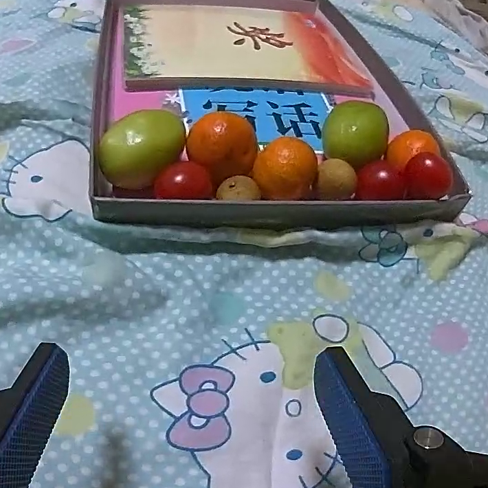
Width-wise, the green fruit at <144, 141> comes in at 1.9 inches.
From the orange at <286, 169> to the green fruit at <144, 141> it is 2.9 inches.
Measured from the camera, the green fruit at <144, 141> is 8.3 inches away.
